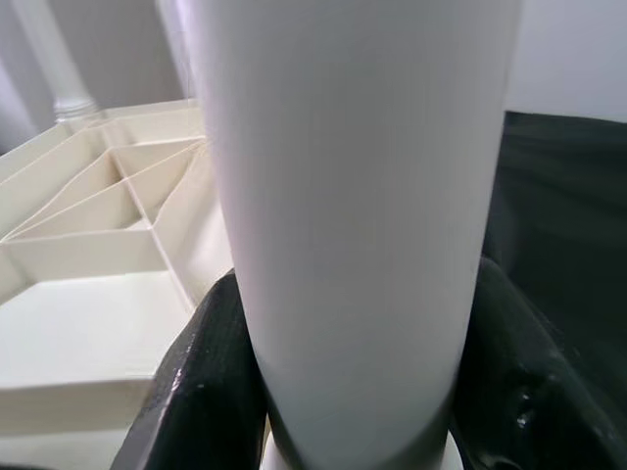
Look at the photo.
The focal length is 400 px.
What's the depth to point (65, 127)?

471 millimeters

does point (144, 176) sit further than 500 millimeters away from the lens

no

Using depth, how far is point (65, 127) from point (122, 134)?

67 millimeters

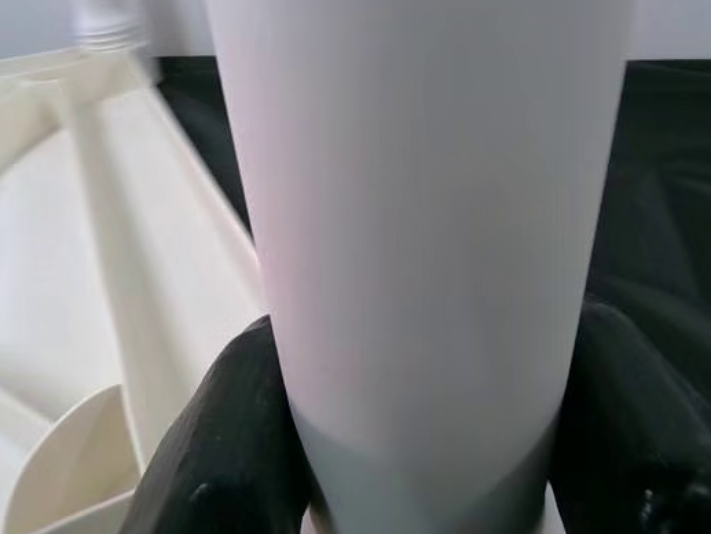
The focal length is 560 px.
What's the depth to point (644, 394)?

58 millimeters

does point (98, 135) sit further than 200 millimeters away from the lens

yes

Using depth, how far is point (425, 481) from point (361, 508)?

10 millimeters

